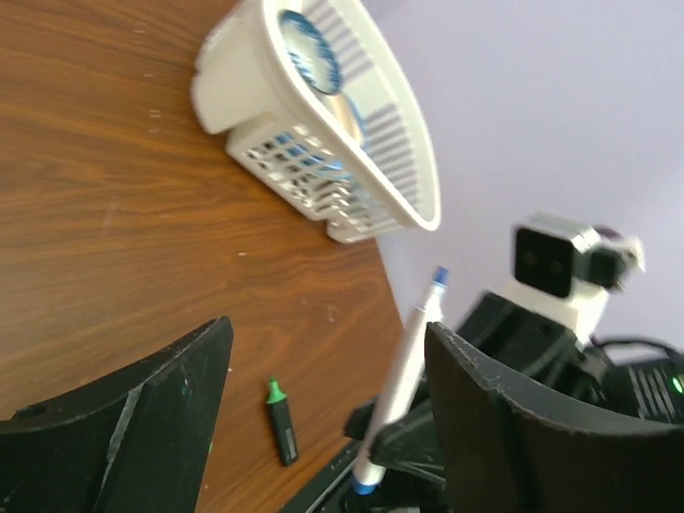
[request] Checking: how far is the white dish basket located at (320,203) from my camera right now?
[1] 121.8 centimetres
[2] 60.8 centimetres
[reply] 2
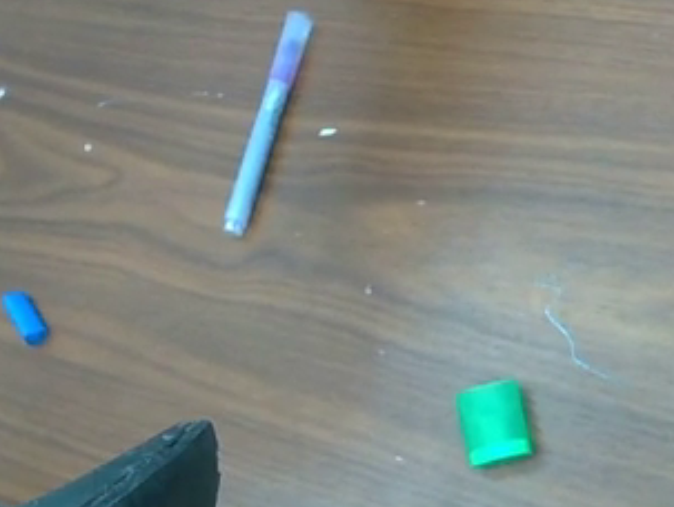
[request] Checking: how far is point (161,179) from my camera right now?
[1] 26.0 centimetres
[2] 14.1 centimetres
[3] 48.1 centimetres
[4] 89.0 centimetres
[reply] 3
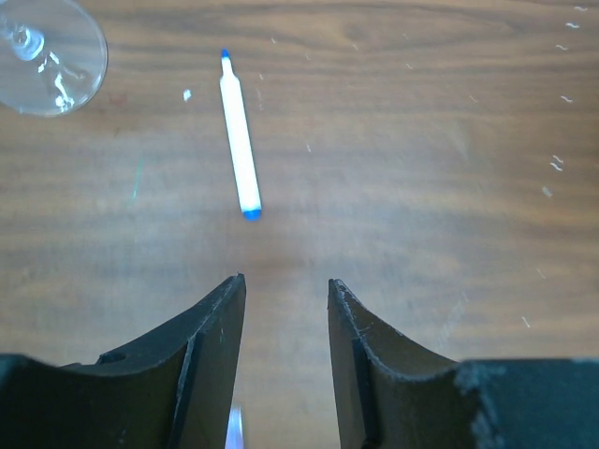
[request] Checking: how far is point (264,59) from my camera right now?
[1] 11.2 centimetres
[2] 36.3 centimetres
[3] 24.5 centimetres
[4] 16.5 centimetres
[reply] 3
